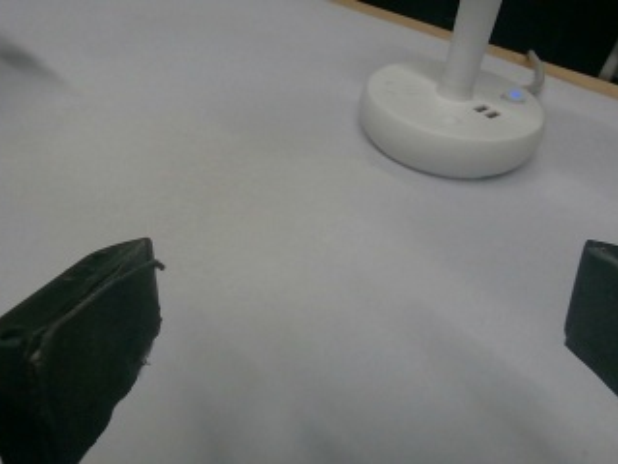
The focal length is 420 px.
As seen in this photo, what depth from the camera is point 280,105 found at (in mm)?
308

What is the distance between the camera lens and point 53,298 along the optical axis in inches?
2.59

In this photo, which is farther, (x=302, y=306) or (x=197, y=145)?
(x=197, y=145)

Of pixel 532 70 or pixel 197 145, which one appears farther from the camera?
pixel 532 70

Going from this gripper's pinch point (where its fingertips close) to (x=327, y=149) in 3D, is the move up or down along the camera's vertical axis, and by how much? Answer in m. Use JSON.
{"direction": "up", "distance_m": 0.059}

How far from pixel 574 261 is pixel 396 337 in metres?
0.108

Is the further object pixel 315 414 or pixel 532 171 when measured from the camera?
pixel 532 171

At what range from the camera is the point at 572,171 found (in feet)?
0.877

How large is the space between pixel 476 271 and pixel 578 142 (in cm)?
17.4

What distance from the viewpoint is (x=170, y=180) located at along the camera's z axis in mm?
235

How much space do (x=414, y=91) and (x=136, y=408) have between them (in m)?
0.235

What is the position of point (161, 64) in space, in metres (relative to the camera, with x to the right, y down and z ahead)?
(-0.122, -0.138, 0.349)

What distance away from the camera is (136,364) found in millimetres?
78

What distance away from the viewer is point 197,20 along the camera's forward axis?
0.437 meters

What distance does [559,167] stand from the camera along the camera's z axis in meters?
0.269

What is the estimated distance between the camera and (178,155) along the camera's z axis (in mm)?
253

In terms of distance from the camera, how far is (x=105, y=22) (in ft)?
1.365

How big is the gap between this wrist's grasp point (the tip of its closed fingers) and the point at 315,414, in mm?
65

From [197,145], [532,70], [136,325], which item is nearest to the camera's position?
[136,325]

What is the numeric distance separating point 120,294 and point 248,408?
87 mm

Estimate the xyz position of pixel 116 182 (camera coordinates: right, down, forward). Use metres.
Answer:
(-0.105, -0.027, 0.231)

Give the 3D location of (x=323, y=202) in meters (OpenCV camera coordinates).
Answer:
(0.008, -0.016, 0.228)

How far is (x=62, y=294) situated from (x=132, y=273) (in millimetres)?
13

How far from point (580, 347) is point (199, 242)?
160mm

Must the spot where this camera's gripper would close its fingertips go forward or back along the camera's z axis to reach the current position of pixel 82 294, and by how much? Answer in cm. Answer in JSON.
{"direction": "back", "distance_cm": 4.5}

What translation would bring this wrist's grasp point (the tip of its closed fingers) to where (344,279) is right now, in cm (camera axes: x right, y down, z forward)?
(0.5, 1.5, 7.7)

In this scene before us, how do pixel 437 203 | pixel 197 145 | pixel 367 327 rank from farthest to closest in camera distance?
1. pixel 197 145
2. pixel 437 203
3. pixel 367 327
